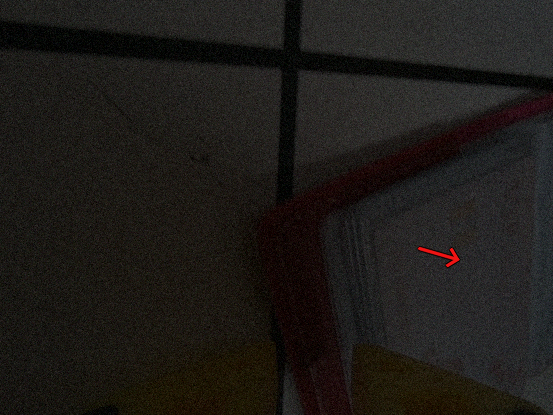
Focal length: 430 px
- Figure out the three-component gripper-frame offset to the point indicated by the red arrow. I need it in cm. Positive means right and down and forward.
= 3.6, -1.2, 2.2
